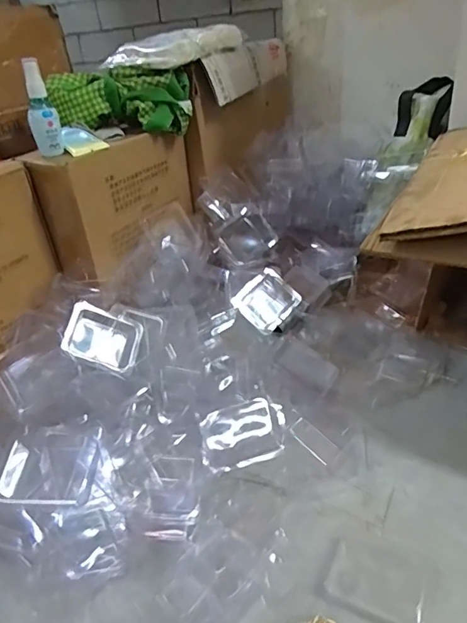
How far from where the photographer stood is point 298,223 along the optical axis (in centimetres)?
93.7

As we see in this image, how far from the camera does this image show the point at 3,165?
63.7cm

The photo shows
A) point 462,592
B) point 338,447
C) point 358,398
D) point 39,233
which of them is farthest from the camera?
point 39,233

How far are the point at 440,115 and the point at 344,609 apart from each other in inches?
31.72

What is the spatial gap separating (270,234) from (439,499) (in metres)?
0.494

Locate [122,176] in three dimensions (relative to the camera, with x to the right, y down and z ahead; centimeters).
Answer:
(-17.1, -20.8, 72.6)

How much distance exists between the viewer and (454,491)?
1.497 ft

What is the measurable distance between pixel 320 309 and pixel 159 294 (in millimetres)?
246

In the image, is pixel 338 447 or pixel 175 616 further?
pixel 338 447

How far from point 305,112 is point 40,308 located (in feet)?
2.362

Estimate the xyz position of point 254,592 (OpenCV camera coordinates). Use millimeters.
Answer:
(18, 235, 394)

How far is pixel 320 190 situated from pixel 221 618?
726mm

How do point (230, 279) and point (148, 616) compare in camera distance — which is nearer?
point (148, 616)

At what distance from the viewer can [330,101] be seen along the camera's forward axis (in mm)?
1018

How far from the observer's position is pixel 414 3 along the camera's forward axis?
34.12 inches

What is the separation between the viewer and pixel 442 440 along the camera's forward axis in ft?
1.687

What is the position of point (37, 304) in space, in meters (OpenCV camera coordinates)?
(-0.291, -0.011, 0.699)

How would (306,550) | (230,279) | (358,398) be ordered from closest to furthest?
1. (306,550)
2. (358,398)
3. (230,279)

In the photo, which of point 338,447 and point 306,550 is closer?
point 306,550

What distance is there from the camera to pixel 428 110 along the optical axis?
2.793 feet

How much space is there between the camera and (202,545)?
1.382 feet

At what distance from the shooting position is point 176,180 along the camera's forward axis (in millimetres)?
848

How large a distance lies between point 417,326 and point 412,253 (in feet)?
0.669
